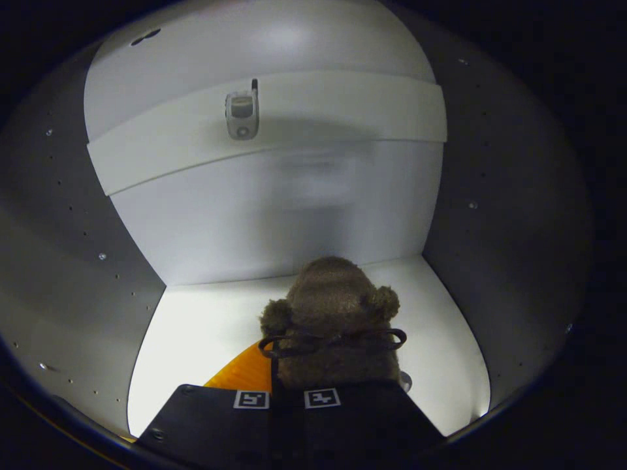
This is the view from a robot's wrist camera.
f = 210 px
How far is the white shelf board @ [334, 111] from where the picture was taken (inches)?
5.2 inches

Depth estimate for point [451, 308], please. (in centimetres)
17.4 centimetres

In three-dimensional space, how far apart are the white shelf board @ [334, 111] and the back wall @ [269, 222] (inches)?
4.8 inches

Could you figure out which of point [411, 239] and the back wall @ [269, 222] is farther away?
point [411, 239]

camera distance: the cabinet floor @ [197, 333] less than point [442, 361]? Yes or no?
no

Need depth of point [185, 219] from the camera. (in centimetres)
17.2 centimetres

